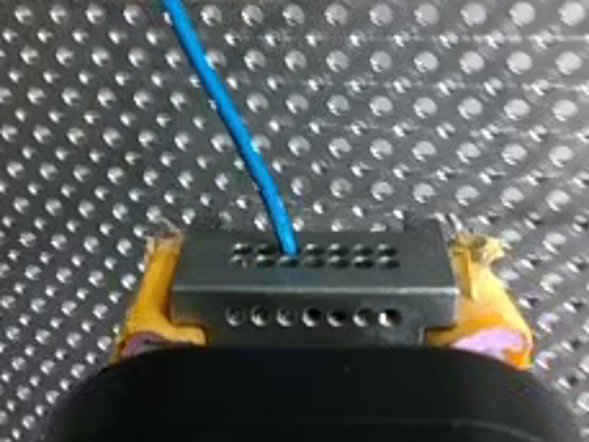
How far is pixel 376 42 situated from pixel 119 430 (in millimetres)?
290

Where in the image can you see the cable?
(212, 83)

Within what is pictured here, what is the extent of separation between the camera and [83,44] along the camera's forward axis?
386 mm

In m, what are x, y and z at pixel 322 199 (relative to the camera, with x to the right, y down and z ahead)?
(0.014, -0.011, 0.377)

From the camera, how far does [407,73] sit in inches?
13.59

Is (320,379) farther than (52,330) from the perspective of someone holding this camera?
No

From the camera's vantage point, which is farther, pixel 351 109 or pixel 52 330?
pixel 52 330

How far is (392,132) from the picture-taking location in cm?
35.6

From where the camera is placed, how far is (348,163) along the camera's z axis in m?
0.367

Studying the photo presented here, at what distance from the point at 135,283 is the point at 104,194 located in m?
0.052

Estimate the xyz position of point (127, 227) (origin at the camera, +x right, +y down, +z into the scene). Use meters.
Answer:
(-0.089, 0.003, 0.414)

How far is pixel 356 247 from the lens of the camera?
0.412 feet

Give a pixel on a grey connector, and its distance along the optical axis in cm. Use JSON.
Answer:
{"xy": [309, 276], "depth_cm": 11.9}

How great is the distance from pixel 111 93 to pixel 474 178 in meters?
0.186

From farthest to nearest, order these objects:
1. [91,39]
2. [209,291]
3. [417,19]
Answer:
[91,39]
[417,19]
[209,291]

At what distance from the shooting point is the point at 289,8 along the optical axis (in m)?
0.350

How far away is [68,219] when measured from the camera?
42.3 centimetres

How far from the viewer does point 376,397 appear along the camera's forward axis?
0.271 ft

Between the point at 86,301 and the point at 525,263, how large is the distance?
0.241 m
